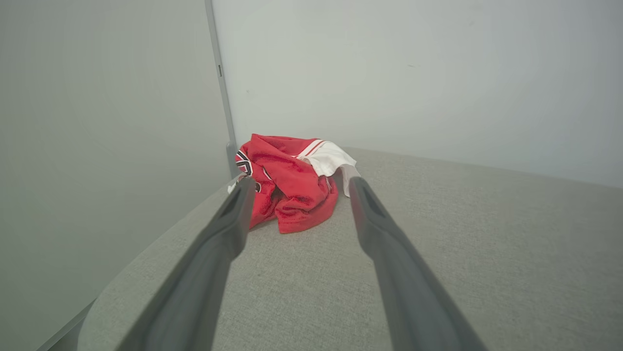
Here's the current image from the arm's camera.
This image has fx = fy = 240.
**Question:** Depth of point (210, 128) from the viewer? No need to be exact.
**Answer:** about 835 mm

**Question:** Report the depth value at point (427, 118). No need to be exact.
**Answer:** about 630 mm

**Question:** At what distance from the camera does point (562, 152) appear? No need to be exact.
**Answer:** about 533 mm

**Question:** Is point (141, 94) less than 300 mm away from where the picture was taken? Write 1 for yes and 0 for no.
**Answer:** 0

**Question:** Estimate the camera's range to point (115, 223). No need to be exact.
**Answer:** about 604 mm

